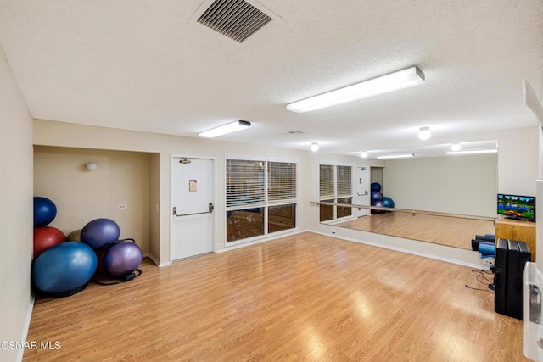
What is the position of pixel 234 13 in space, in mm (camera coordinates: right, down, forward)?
(-186, -844, 1181)

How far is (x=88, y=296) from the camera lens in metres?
3.26

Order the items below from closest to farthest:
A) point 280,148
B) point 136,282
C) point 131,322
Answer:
point 131,322, point 136,282, point 280,148

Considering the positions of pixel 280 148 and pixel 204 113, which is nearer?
pixel 204 113

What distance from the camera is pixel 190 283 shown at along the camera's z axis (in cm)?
366

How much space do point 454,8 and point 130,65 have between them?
1984 millimetres

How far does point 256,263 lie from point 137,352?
8.15 feet

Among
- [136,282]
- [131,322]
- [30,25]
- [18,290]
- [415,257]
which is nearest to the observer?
[30,25]

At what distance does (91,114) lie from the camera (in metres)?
3.05

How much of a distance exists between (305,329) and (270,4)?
2.85 meters

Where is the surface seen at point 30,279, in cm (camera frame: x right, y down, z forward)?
(-314, 128, 305)

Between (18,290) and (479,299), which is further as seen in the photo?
(479,299)

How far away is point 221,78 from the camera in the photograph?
1918 mm

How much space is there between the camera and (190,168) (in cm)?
482

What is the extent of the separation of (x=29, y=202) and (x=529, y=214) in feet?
22.4

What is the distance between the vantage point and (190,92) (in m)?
2.25

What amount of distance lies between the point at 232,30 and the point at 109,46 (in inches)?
31.7

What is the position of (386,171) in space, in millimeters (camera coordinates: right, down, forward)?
(5172, -420, 10523)

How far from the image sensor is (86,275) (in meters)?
3.25

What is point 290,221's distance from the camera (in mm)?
6883

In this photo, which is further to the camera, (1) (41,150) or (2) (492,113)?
(1) (41,150)

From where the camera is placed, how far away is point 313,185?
7043 millimetres

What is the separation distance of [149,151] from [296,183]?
3941 millimetres
